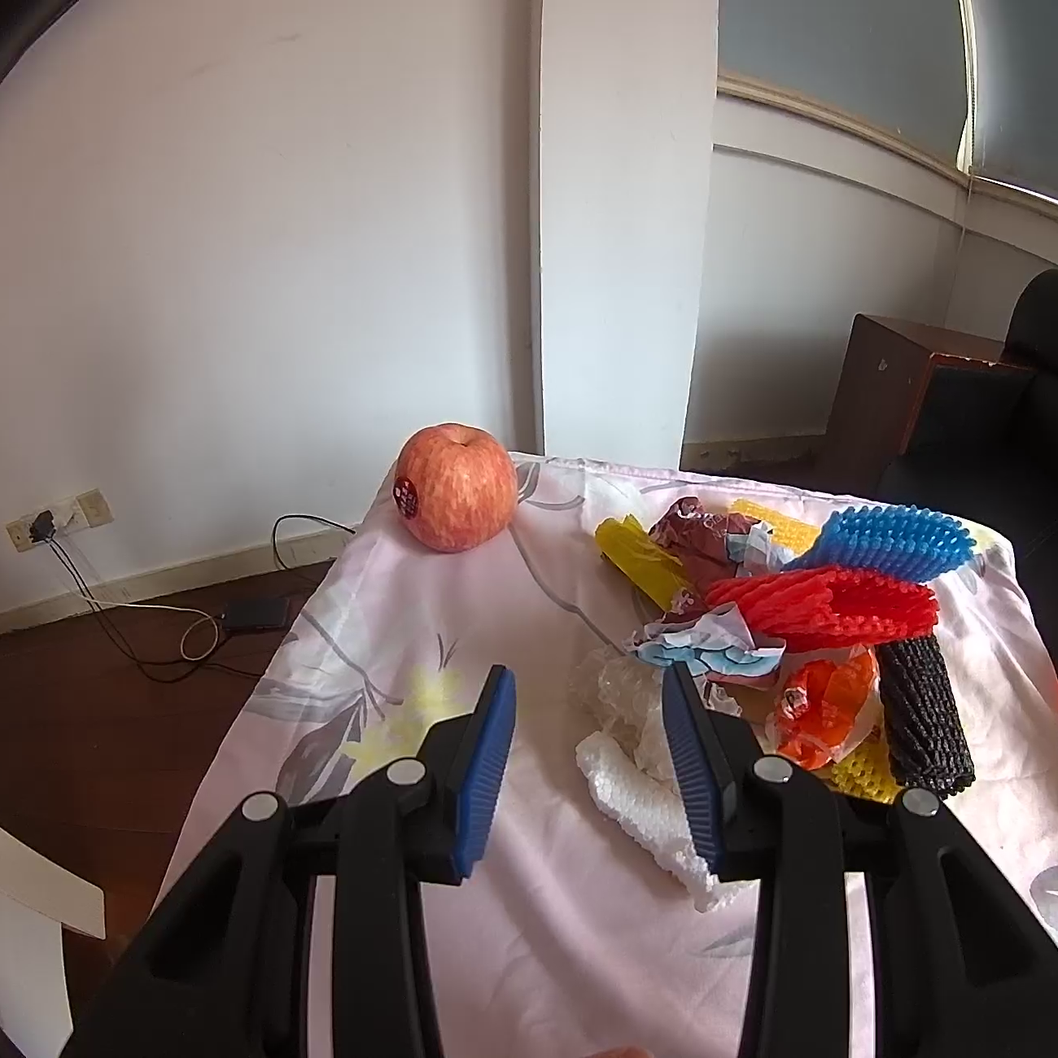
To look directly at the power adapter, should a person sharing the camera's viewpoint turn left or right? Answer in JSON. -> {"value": "left"}
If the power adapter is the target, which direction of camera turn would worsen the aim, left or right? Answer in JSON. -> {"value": "right"}
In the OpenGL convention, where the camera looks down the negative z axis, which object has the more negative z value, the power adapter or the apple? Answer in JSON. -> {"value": "the power adapter"}
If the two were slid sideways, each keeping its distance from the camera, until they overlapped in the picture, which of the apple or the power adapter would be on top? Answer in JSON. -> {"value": "the apple"}
